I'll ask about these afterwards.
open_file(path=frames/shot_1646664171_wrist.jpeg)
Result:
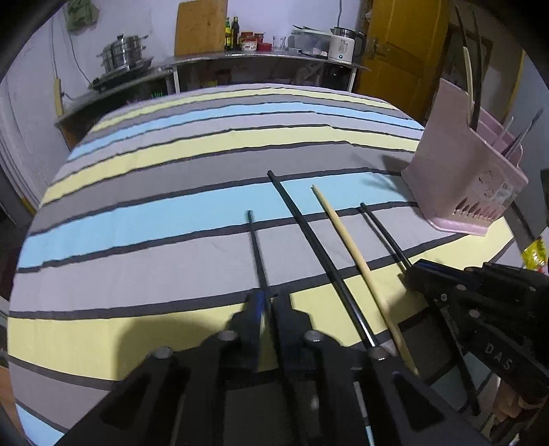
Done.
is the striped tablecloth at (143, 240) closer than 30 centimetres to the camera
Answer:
Yes
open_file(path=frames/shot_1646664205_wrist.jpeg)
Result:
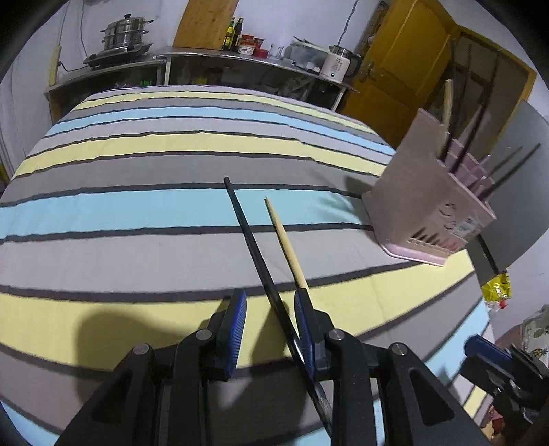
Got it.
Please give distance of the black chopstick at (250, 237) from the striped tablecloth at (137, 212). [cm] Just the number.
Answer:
9.6
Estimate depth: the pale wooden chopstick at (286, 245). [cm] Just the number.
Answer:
16.5
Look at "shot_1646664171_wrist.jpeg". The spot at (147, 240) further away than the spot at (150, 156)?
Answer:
No
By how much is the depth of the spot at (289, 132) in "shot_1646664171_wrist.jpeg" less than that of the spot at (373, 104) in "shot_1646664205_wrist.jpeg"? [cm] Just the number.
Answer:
94.1
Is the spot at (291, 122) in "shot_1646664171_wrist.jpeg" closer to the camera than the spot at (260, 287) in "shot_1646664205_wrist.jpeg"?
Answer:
No
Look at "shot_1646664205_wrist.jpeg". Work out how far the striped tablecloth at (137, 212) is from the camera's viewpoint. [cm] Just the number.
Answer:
14.5
